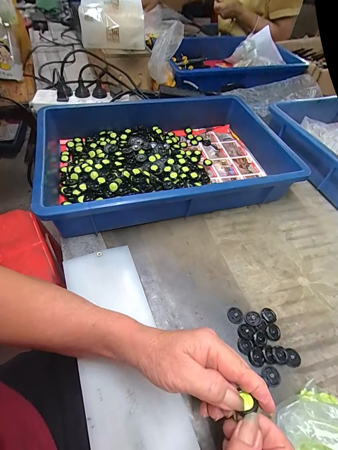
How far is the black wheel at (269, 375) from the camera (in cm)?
27.0
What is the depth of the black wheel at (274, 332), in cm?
29.9
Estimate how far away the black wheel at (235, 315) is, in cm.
30.9
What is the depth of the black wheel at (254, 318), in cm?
30.6
